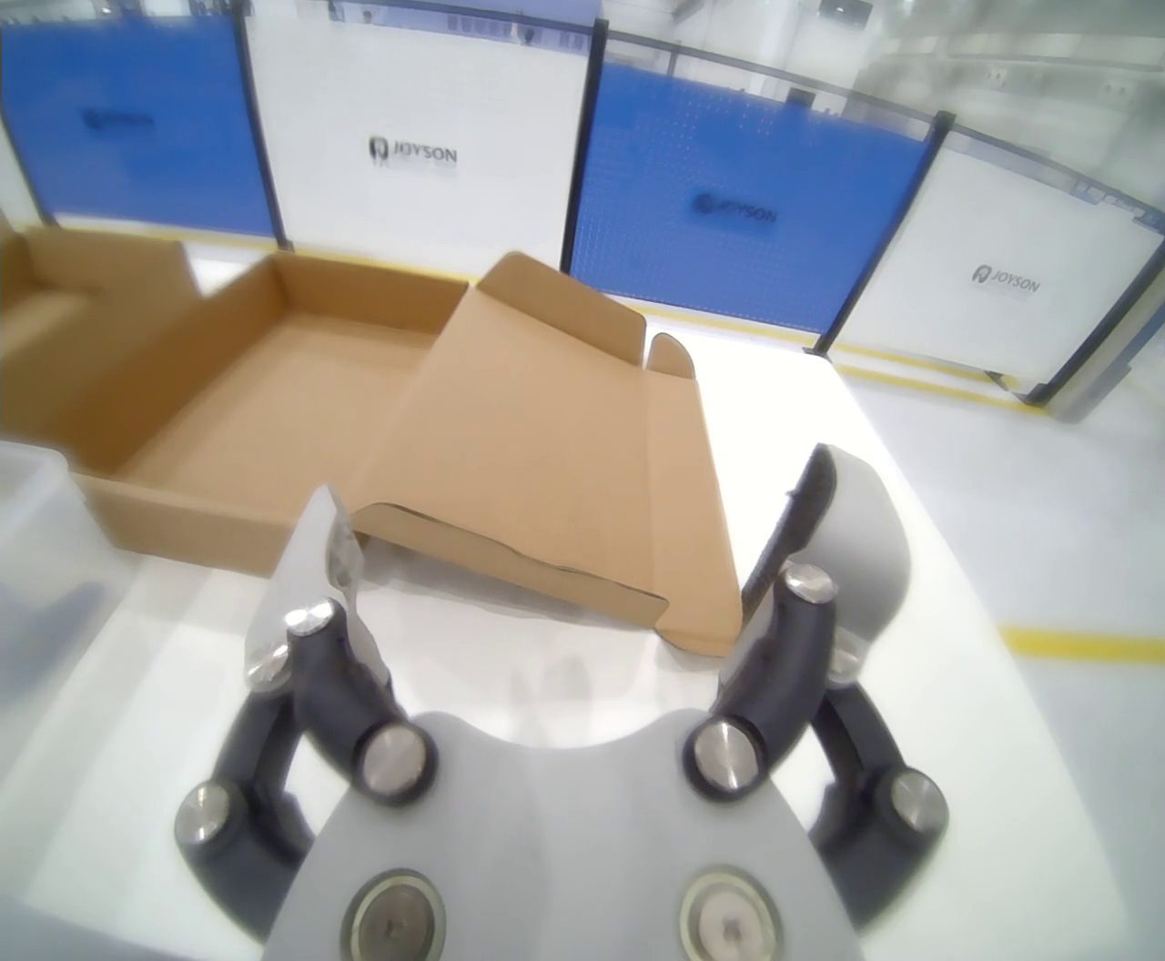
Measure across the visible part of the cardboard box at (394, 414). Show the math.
True span ≈ 48.5 cm
Opposite edges: (115, 365), (713, 471)
Span in the image = √((713 - 115)² + (471 - 365)²) = 607 px
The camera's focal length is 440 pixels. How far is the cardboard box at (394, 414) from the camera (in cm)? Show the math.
Distance = focal length × true span / span in the image = 440 × 48.5 / 607 = 35.2 cm
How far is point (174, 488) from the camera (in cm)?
30.8
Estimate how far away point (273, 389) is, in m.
0.40
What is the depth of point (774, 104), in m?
1.73
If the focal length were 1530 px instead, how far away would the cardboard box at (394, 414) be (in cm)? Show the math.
Distance = focal length × true span / span in the image = 1530 × 48.5 / 607 = 122.2 cm
